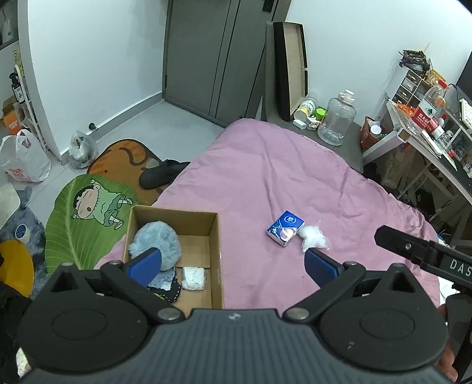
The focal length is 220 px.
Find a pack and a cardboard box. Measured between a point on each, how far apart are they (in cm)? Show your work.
Pack: at (286, 227), depth ≈ 45.3 cm
Cardboard box: at (216, 251), depth ≈ 34.9 cm
Gap across the image ≈ 14.1 cm
Depth gap = 45.3 − 34.9 = 10.4 cm
Straight-line distance = √(gap across the image² + depth gap²) = √(14.1² + 10.4²) = 17.5 cm
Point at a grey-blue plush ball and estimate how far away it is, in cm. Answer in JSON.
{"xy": [154, 240], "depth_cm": 31.5}
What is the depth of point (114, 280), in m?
0.07
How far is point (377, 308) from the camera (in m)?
0.05
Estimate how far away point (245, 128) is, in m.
0.67
